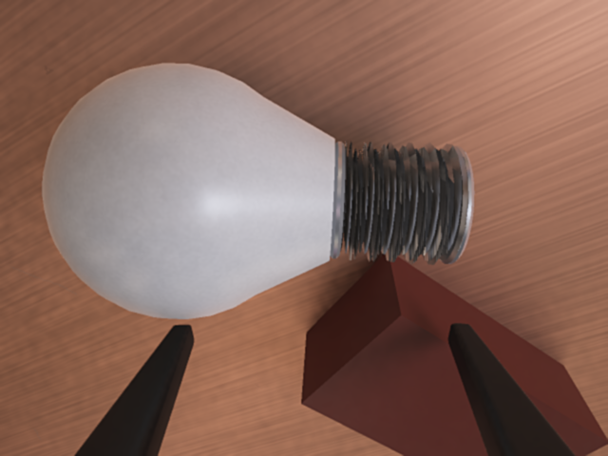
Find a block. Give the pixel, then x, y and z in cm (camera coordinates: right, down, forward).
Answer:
(412, 372), at (2.9, 3.9, 11.4)

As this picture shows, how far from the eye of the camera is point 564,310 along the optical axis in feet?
0.448

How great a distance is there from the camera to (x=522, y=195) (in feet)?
0.384

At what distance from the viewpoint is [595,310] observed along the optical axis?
13.6 centimetres

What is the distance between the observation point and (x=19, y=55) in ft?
0.347

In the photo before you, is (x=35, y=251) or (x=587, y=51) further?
(x=35, y=251)

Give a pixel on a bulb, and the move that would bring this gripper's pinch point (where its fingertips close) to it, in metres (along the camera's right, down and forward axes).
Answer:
(232, 194), offset (-0.016, -0.031, -0.034)

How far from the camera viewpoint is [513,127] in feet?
0.354

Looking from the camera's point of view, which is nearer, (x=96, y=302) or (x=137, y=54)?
(x=137, y=54)

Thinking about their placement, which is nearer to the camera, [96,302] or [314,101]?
[314,101]

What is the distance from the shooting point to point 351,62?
10.2cm

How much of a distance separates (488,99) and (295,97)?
1.87 inches

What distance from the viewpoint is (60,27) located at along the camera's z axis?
0.334ft

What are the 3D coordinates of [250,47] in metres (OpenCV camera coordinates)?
(-0.013, -0.043, 0.102)

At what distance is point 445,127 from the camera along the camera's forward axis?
4.29 inches

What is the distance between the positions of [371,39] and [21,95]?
91 millimetres

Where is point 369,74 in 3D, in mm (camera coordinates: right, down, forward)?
(16, -37, 103)

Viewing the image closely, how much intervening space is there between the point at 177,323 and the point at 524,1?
5.38 inches

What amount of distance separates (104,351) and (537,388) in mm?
146
